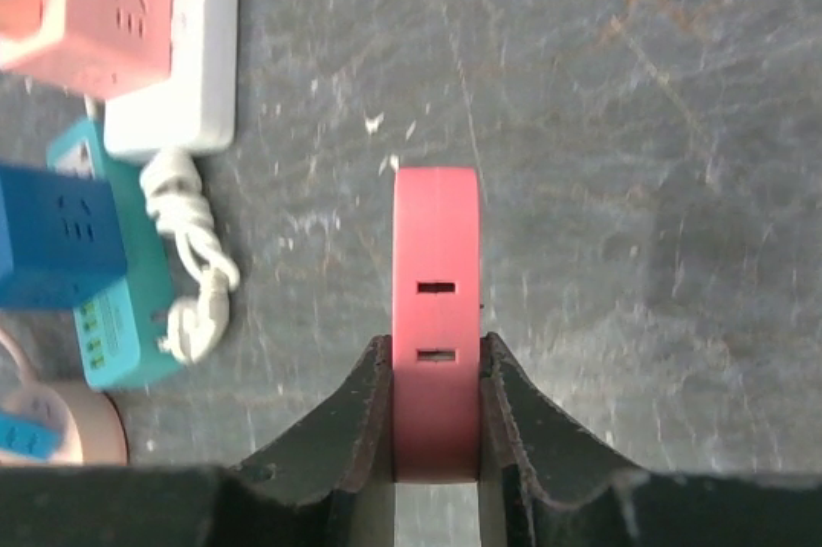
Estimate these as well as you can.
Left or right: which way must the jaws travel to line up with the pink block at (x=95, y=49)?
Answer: left
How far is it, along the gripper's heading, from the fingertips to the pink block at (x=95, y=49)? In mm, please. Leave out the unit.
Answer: 205
